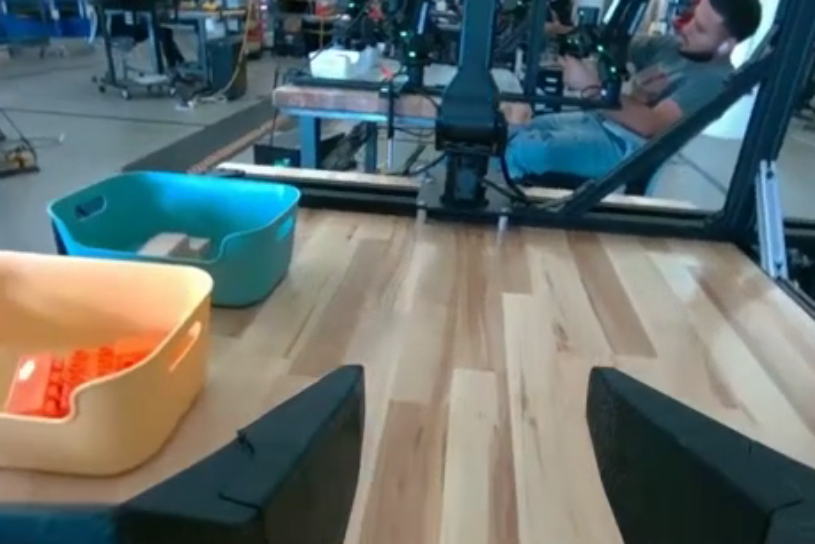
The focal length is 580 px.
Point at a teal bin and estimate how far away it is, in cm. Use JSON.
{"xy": [140, 204], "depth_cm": 61.6}
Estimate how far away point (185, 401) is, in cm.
37.9
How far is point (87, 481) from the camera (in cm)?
33.3
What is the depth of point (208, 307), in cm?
38.9
